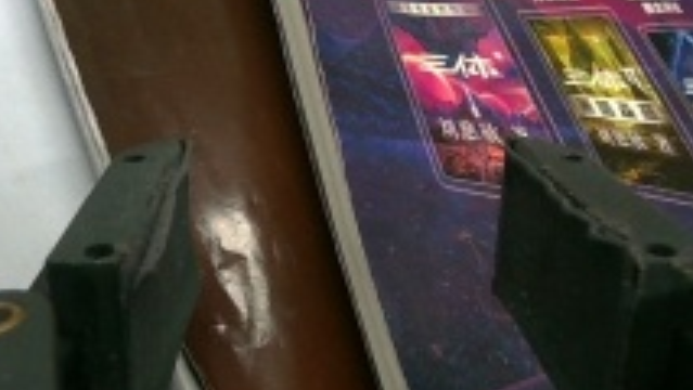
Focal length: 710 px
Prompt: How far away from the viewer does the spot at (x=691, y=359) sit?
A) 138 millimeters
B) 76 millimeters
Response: B)

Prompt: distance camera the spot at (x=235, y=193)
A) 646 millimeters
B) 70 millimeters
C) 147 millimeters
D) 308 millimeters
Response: C)

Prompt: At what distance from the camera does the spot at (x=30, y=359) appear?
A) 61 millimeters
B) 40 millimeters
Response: A)

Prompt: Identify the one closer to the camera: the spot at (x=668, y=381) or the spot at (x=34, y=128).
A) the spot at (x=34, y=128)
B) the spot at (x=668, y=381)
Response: B)

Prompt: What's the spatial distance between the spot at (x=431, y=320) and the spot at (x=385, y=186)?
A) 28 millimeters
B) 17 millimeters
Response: A)

